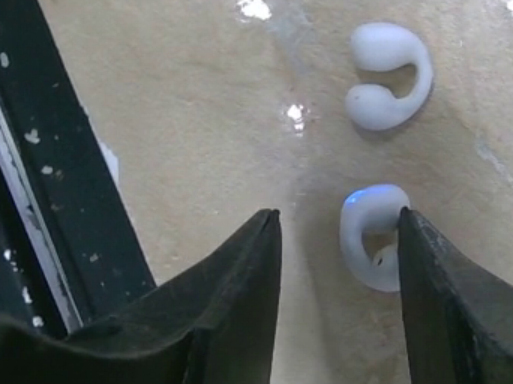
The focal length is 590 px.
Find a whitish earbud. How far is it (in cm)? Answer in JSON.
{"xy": [383, 45], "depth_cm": 15.4}
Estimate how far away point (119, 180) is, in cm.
18.0
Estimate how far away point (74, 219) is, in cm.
20.3
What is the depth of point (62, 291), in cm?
19.5
